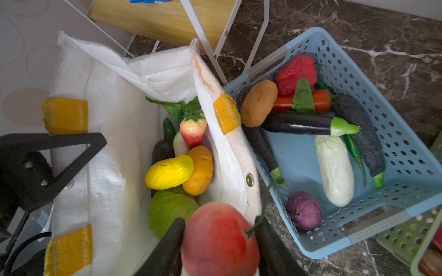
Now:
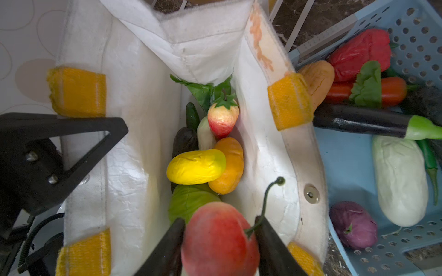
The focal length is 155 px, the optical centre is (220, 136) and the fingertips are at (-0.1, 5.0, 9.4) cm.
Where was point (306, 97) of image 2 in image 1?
[234, 109]
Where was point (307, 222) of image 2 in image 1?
[251, 203]
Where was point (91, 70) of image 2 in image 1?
[76, 98]
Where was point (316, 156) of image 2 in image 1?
[249, 151]
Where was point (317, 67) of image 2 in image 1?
[262, 84]
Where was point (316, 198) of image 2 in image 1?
[252, 182]
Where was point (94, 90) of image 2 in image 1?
[79, 113]
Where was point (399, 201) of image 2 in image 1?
[334, 185]
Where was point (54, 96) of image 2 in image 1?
[47, 119]
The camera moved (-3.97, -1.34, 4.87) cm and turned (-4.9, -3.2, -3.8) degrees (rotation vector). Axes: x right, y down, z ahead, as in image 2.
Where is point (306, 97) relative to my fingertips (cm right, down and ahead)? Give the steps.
Match in image 1: (234, 109)
Lens distortion: small
Without the rotation = (234, 109) rotated by (4.9, 3.2, 3.8) degrees = (245, 96)
Shift in x = 245 - 306 = -61 px
Pixels from centre = 245 - 220 = 25 px
Depth = (focal length × move right - pixels from centre × move ahead) / shift = (155 × (-3.97) - 25 × 4.87) / (-61) = (-615.35 - 121.75) / (-61) = -737.1 / (-61) = 12.1 cm
Right of the camera = (x - centre x) × depth / focal length = (306 - 220) × 12.1 / 155 = 6.7 cm
Down from the camera = (y - centre y) × depth / focal length = (97 - 136) × 12.1 / 155 = -3.0 cm
Offset = (right, down, depth) - fingertips = (6.7, -3.0, 12.1) - (-0.1, 5.0, 9.4) = (6.8, -8.0, 2.7) cm
Between the fingers? no
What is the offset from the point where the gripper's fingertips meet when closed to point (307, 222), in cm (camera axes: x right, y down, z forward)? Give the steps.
Match in image 1: (251, 203)
Lens distortion: small
Without the rotation = (251, 203) rotated by (4.9, 3.2, 3.8) degrees = (255, 191)
Shift in x = 255 - 307 = -52 px
Pixels from centre = 255 - 220 = 35 px
Depth = (focal length × move right - pixels from centre × move ahead) / shift = (155 × (-3.97) - 35 × 4.87) / (-52) = (-615.35 - 170.45) / (-52) = -785.8 / (-52) = 15.1 cm
Right of the camera ≈ 8.5 cm
Down from the camera ≈ 7.9 cm
Offset = (right, down, depth) - fingertips = (8.5, 7.9, 15.1) - (-0.1, 5.0, 9.4) = (8.6, 2.9, 5.7) cm
Between the fingers? no
